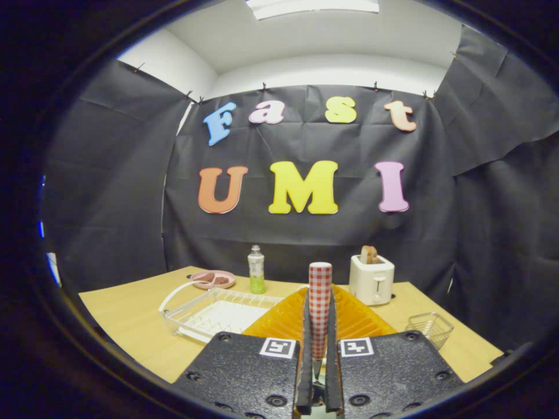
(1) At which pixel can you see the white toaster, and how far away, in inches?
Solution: 371,280, 19 in
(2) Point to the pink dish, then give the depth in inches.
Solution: 218,280, 28 in
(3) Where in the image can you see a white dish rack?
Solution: 216,311
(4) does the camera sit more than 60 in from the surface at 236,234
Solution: No
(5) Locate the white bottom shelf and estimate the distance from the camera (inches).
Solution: I can't find the white bottom shelf in this picture.
